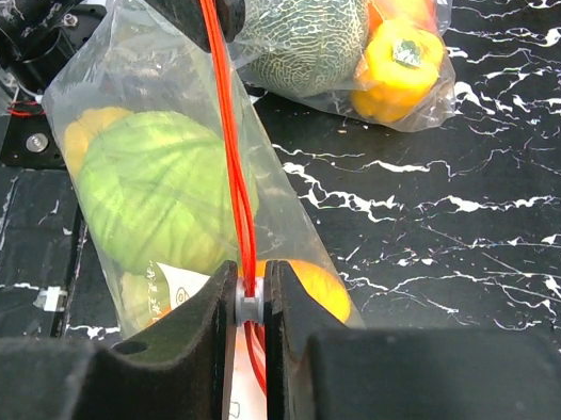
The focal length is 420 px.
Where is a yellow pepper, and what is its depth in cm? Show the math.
Position in the image: (398, 69)
Edge pixels: (363, 57), (430, 90)
Size in pixels = √((430 − 363)² + (90 − 57)²) = 75 px
Physical size ≈ 6.1 cm
Distance = focal length × physical size / size in pixels = 420 × 6.1 / 75 = 34.2 cm
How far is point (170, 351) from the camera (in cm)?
7.0
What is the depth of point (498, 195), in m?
0.391
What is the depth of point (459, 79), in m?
0.436
